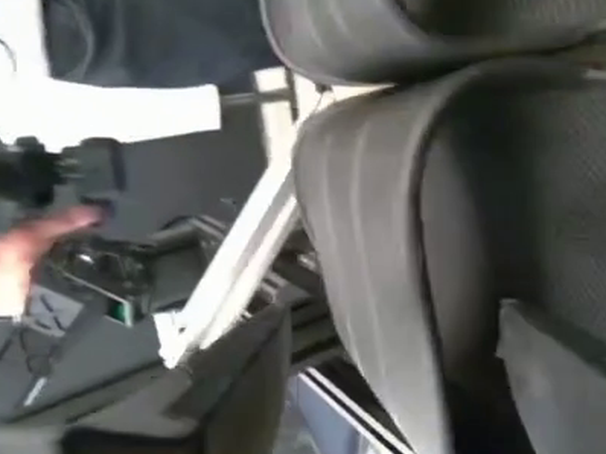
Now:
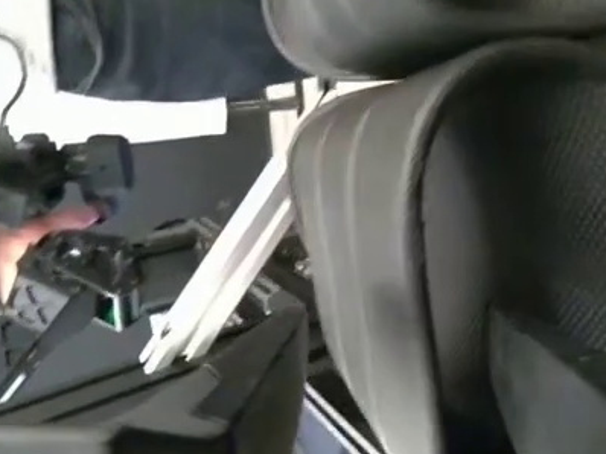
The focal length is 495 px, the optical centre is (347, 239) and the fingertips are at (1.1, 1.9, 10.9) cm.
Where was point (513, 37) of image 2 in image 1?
[493, 58]
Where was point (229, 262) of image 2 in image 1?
[240, 260]
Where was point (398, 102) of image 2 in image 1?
[393, 118]
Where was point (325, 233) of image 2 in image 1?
[334, 237]
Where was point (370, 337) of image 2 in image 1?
[380, 329]
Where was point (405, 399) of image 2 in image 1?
[413, 384]
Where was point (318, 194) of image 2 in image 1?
[326, 203]
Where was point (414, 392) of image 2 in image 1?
[421, 377]
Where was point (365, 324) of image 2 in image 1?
[375, 316]
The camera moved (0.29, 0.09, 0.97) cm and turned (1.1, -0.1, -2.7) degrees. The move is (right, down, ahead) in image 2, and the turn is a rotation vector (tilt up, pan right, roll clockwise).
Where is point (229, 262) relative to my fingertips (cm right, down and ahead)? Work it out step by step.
Match in image 1: (240, 260)
Lens distortion: small
With the camera's turn undone = (240, 260) rotated by (-1.1, 0.1, 2.7) degrees = (240, 264)
Shift in x = 240 - 229 = 11 px
Pixels from centre = 240 - 347 = -107 px
Depth = (focal length * move right - pixels from centre * move ahead) / shift = (495 * 0.29 - (-107) * 0.97) / 11 = (143.55 - (-103.79)) / 11 = 247.34 / 11 = 22.5 cm
Right of the camera = (x - centre x) * depth / focal length = (229 - 347) * 22.5 / 495 = -5.4 cm
Down from the camera = (y - centre y) * depth / focal length = (262 - 239) * 22.5 / 495 = 1.0 cm
Offset = (right, down, depth) - fingertips = (-5.4, 1.0, 22.5) - (1.1, 1.9, 10.9) = (-6.5, -0.9, 11.6) cm
Would the fingertips close on that exact spot? no
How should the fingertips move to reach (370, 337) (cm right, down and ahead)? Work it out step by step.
Match in image 1: (380, 329)
Lens distortion: small
With the camera's turn undone = (380, 329) rotated by (-1.1, 0.1, 2.7) degrees = (376, 340)
Shift in x = 376 - 370 = 6 px, too small to triangulate
Estimated depth: about 10.5 cm
Right of the camera = (x - centre x) * depth / focal length = (370 - 347) * 10.5 / 495 = 0.5 cm
Down from the camera = (y - centre y) * depth / focal length = (337 - 239) * 10.5 / 495 = 2.1 cm
Offset = (right, down, depth) - fingertips = (0.5, 2.1, 10.5) - (1.1, 1.9, 10.9) = (-0.6, 0.2, -0.4) cm
Would the fingertips close on that exact spot? yes
